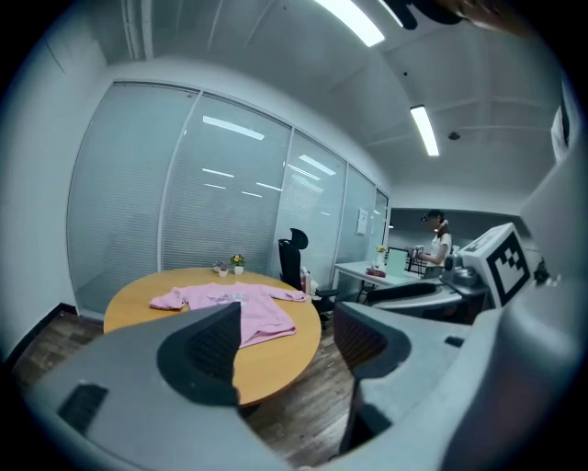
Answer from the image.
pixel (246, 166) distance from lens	126.3 centimetres
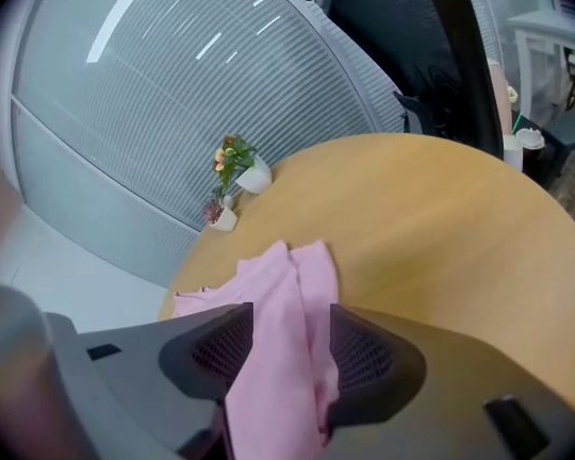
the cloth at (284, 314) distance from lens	15.7 centimetres
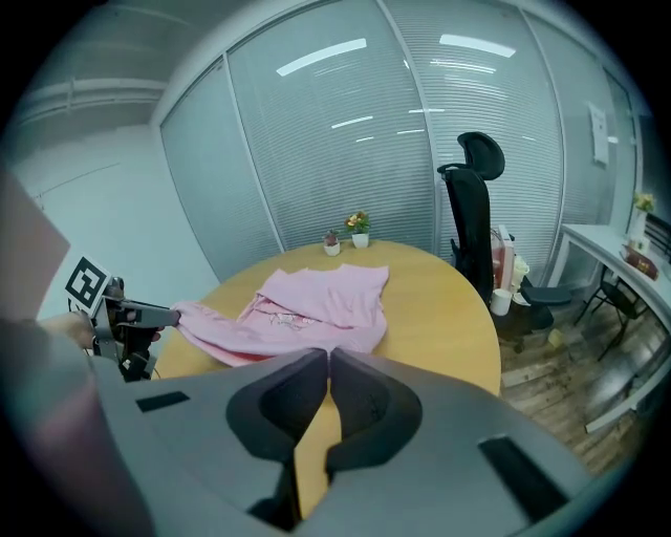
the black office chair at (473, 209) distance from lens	40.3 centimetres
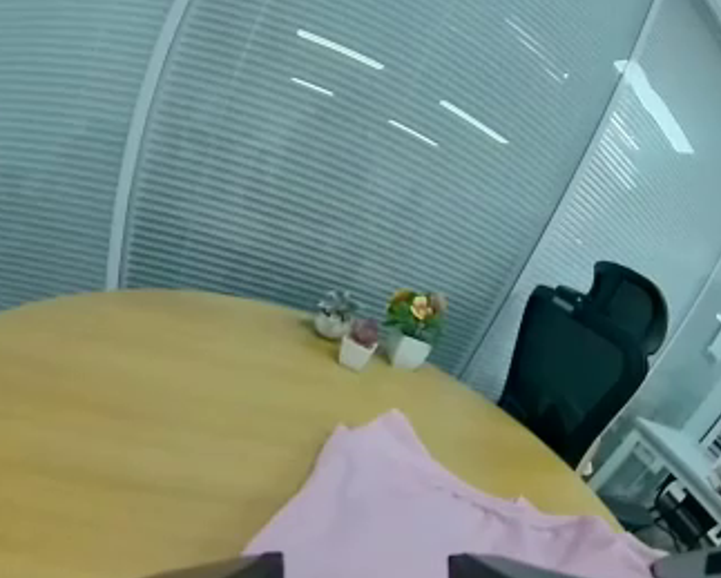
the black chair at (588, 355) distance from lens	69.6 centimetres
